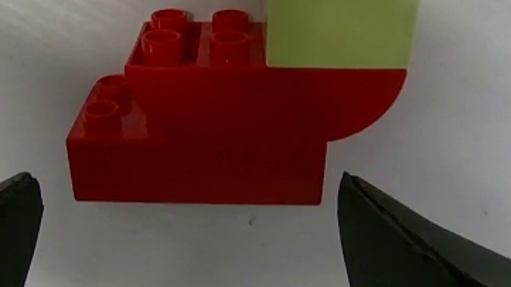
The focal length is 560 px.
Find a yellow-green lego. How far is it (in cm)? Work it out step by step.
Position in the image: (341, 3)
Endpoints: (266, 1), (418, 1)
Apparent size = 418 − 266 = 152 px
Real size ≈ 3.2 cm
Depth = focal length × real size / apparent size = 560 × 3.2 / 152 = 11.8 cm
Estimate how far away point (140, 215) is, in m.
0.186
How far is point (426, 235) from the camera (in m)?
0.100
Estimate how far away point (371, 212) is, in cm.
11.9
